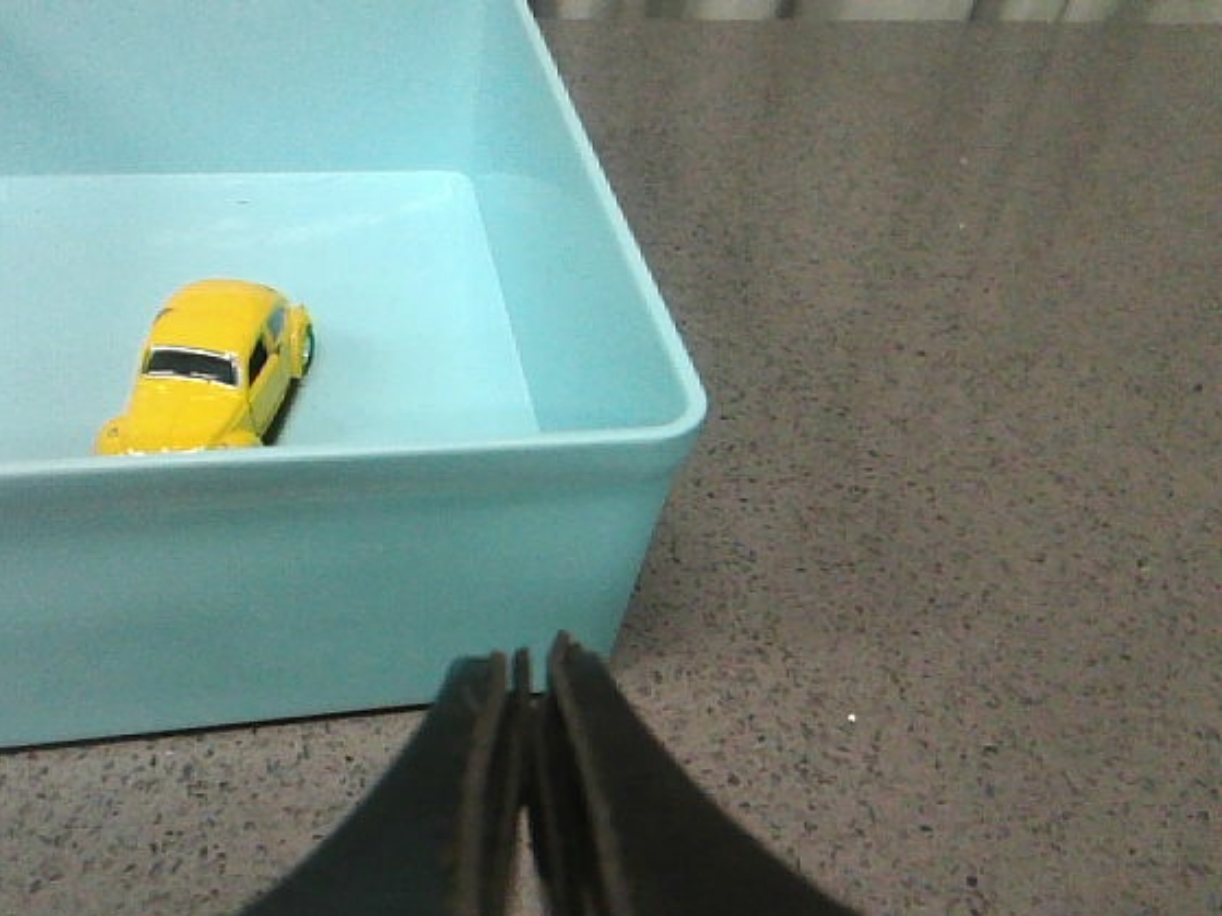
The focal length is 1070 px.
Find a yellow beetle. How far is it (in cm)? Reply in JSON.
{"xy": [228, 348], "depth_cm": 33.1}
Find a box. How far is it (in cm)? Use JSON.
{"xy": [38, 165], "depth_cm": 47.2}
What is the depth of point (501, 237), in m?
0.431
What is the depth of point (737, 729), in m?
0.291
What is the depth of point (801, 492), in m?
0.363
